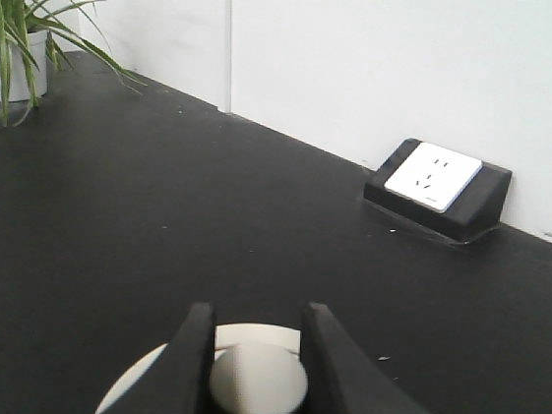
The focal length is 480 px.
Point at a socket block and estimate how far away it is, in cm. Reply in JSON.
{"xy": [470, 194], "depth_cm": 56.9}
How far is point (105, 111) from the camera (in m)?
0.95
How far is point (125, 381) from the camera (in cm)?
33.4
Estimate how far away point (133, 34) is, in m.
1.20
